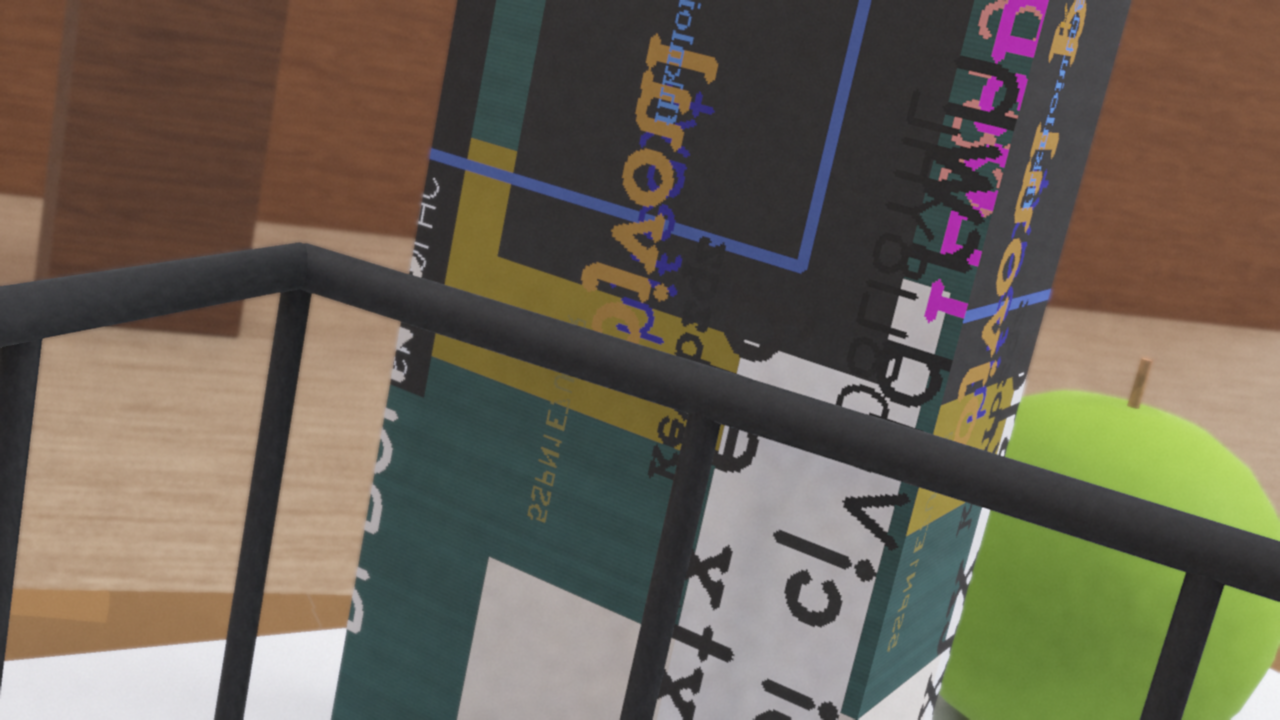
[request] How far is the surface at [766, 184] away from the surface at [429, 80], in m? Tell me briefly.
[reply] Somewhere around 3.670 meters.
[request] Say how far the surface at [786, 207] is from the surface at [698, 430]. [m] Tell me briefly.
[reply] ~0.035 meters
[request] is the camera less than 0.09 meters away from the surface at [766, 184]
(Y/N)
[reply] N
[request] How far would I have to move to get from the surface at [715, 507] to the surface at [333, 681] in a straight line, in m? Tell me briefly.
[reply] Roughly 0.110 meters.
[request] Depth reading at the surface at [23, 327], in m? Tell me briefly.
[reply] Approximately 0.163 meters.
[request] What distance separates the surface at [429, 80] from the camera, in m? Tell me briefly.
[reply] Approximately 3.786 meters.
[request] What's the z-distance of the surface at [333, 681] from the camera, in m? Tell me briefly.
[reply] About 0.297 meters from the camera.
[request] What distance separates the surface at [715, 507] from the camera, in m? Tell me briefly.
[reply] About 0.219 meters from the camera.
